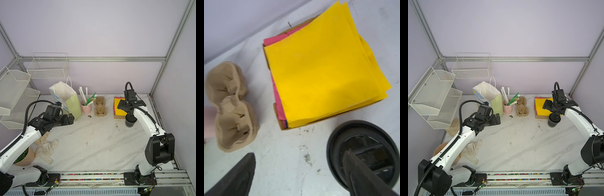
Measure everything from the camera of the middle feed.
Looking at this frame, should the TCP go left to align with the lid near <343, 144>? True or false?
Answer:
False.
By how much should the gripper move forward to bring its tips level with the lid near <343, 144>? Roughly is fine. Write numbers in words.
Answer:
Four centimetres.
